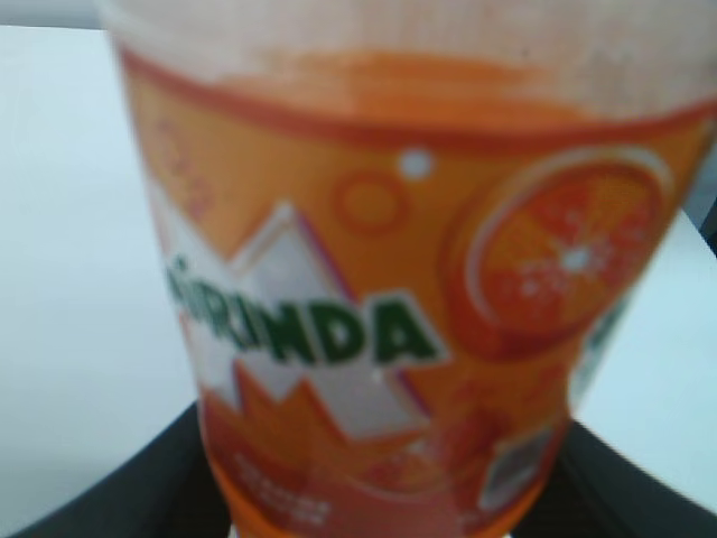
- camera to the surface at (165, 364) distance pls
Answer in meters. Digits only.
= 0.211
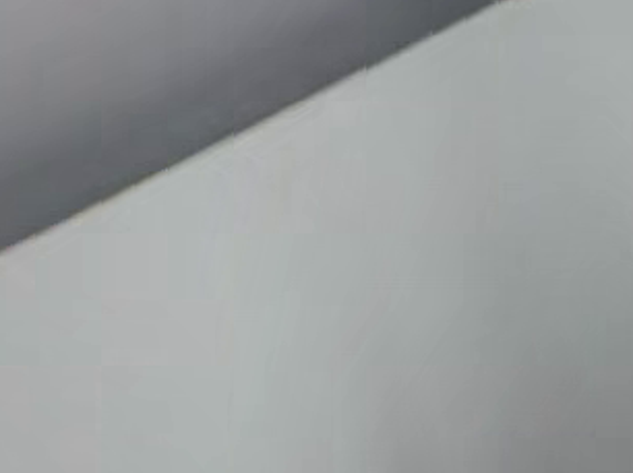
- camera to the surface at (543, 298) distance pls
Answer in meters. Digits only.
= 0.296
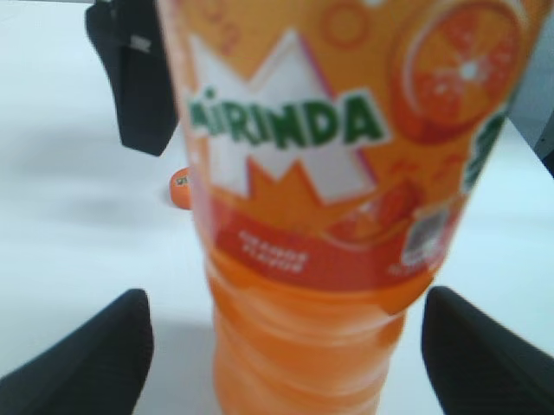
- camera to the surface at (317, 245) distance pls
Answer in meters. Digits only.
= 0.068
